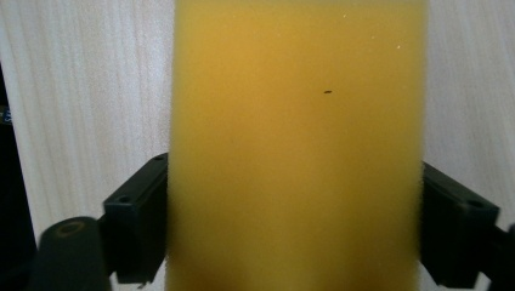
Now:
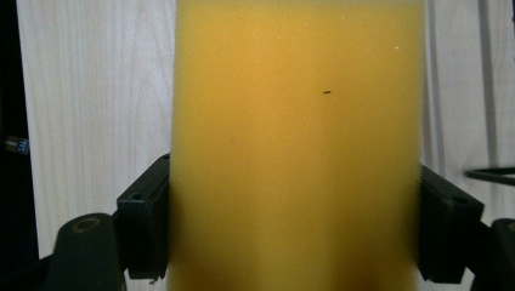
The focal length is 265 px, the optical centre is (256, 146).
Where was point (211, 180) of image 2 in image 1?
moved
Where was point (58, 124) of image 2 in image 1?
[37, 29]
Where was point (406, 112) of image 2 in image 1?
moved
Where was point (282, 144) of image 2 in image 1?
moved
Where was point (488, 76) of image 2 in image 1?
out of view
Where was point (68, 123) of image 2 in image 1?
[50, 26]
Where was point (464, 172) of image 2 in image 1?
out of view
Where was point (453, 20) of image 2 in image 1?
out of view
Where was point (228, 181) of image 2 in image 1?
moved
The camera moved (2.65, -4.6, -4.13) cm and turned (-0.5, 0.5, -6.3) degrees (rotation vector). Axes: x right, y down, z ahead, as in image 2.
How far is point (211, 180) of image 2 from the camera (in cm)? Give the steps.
Match in image 1: it moved, so can't triangulate
Depth by eye ≈ 6.2 cm
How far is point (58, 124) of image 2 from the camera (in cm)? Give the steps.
Match in image 1: (37, 29)
Lens distortion: small
Without the rotation = (37, 29) rotated by (0.5, -0.5, 6.3) degrees = (47, 2)
Disparity in y = 2 − 124 = -122 px
Pixels from centre = 2 − 146 = -144 px
Depth = (focal length × move down − pixels from centre × move ahead) ÷ disparity = (265 × (-4.6) − (-144) × (-4.13)) ÷ (-122) = (-1219 − 594.72) ÷ (-122) = -1813.72 ÷ (-122) = 14.9 cm
